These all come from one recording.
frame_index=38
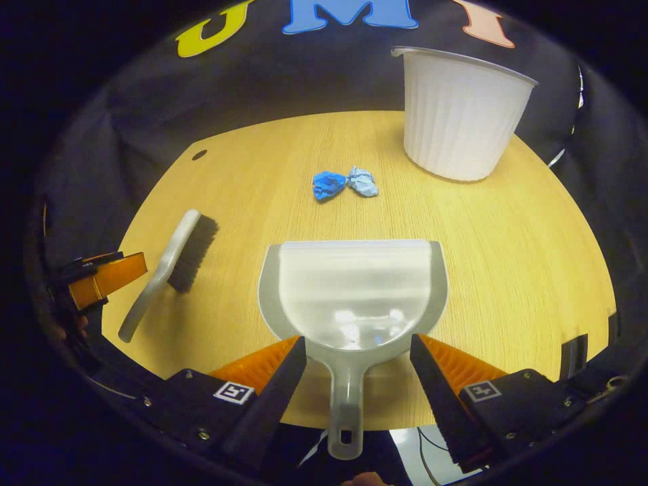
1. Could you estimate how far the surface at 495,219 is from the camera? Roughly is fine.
About 0.24 metres
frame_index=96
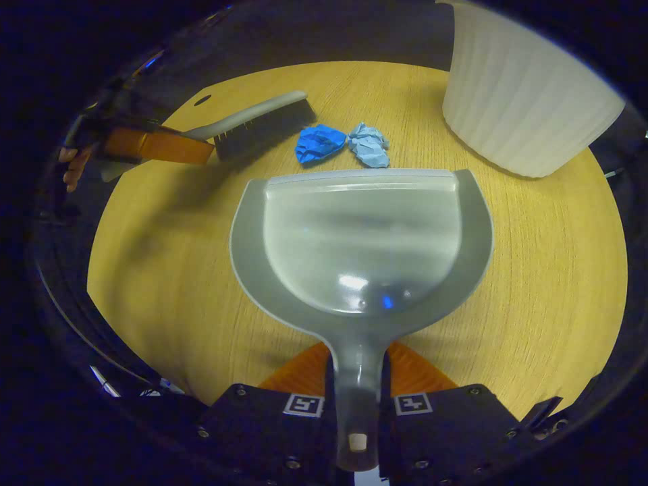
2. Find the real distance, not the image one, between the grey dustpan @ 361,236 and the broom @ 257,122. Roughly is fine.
About 0.25 metres
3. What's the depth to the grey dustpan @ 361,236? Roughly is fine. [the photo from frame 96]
About 0.16 metres
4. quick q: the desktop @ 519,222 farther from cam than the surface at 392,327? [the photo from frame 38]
Yes
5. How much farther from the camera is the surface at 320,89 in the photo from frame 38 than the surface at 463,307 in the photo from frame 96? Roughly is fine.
0.30 metres
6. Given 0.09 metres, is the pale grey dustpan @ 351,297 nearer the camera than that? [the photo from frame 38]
No
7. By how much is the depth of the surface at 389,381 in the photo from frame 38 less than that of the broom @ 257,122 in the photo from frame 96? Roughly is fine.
0.09 metres
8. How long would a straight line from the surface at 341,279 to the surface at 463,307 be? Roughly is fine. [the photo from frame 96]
About 0.10 metres
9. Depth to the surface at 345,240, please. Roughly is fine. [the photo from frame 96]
About 0.17 metres
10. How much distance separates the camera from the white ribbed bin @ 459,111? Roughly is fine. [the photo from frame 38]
About 0.18 metres
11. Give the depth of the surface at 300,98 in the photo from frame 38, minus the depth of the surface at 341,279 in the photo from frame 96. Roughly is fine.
0.31 metres
